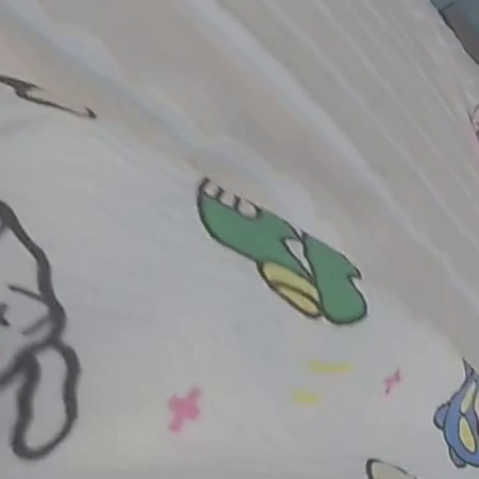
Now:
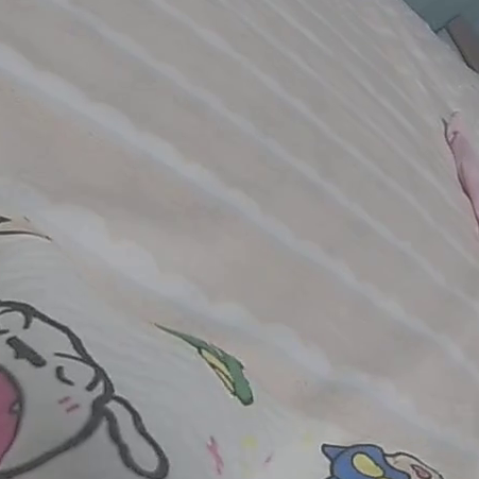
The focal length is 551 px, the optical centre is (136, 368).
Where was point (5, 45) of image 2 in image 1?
out of view
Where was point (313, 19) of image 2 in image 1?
out of view
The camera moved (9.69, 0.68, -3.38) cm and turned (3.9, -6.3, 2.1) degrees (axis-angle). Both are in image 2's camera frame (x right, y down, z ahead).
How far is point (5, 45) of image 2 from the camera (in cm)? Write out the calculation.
Match in image 1: out of view, so can't triangulate
Depth: about 23.5 cm
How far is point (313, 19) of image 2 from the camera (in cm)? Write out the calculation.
Match in image 1: out of view, so can't triangulate
Depth: about 51.4 cm
